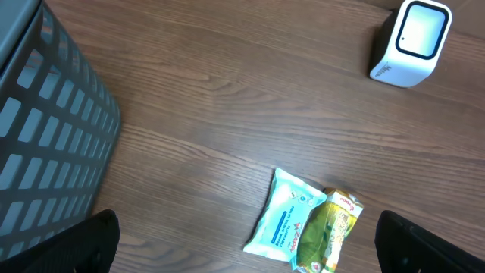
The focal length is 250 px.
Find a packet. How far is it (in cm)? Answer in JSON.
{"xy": [293, 198], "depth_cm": 37.3}
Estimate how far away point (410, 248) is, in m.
0.075
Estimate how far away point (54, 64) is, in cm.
19.7
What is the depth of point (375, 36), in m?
0.480
